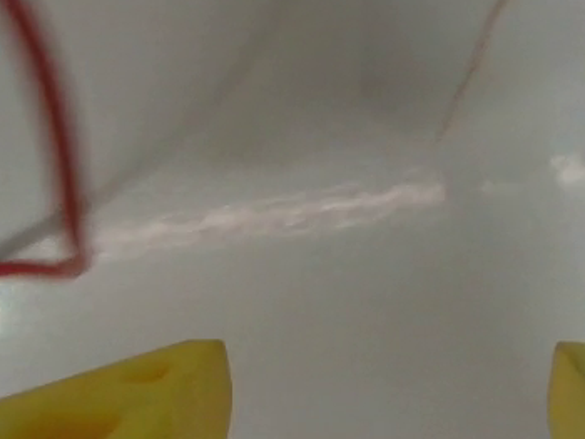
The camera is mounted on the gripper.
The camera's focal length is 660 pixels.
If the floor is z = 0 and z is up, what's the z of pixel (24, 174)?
0.0 centimetres
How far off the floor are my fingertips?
3.4 centimetres
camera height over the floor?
10.7 centimetres
